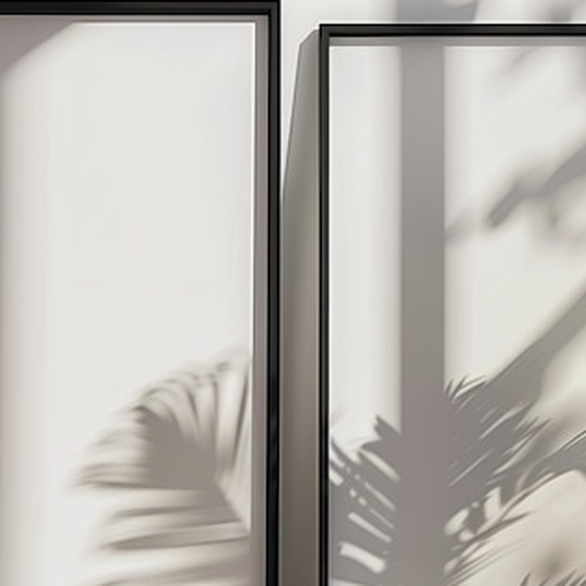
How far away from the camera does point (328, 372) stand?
300cm

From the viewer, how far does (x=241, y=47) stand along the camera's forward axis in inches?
122

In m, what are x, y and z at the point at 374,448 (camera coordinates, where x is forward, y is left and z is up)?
(2.99, -0.15, -0.28)

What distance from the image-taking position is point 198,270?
303 cm

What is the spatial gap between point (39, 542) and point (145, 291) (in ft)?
1.62

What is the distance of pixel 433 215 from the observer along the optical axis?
10.0 ft

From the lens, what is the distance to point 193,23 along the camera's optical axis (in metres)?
3.11

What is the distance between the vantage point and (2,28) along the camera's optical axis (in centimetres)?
312

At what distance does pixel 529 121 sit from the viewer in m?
3.08

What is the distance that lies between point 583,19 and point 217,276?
0.86 metres

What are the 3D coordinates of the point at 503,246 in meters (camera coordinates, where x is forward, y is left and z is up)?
(3.04, -0.39, 0.08)

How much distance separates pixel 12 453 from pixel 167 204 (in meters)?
0.54

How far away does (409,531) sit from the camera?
9.74 ft

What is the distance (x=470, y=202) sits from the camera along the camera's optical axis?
3052 mm

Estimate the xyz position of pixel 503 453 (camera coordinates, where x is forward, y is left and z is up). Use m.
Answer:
(2.99, -0.38, -0.29)

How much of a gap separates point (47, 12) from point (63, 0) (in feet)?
0.13

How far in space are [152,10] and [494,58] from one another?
65 cm

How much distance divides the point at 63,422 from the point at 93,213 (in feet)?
1.27
